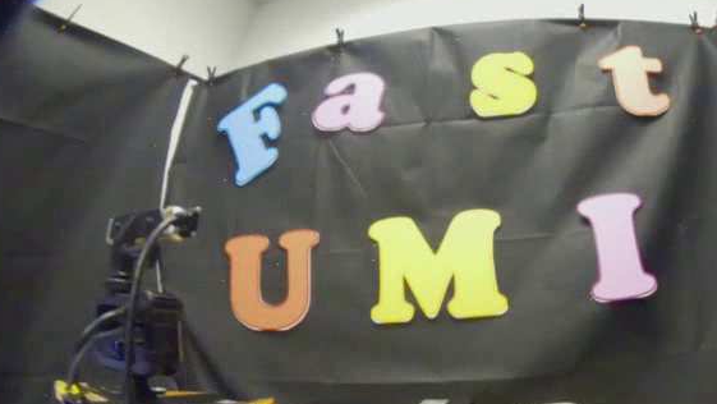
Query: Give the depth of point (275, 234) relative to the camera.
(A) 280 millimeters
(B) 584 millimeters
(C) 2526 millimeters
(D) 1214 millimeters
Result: (D)
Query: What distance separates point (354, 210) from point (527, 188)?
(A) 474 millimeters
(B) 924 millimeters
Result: (A)
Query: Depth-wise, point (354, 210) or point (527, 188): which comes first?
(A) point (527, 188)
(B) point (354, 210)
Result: (A)
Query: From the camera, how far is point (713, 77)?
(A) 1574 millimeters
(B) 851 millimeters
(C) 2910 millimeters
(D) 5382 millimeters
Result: (B)
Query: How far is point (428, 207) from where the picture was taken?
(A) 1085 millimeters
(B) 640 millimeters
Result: (A)
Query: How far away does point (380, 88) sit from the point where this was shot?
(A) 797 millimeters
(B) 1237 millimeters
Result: (B)
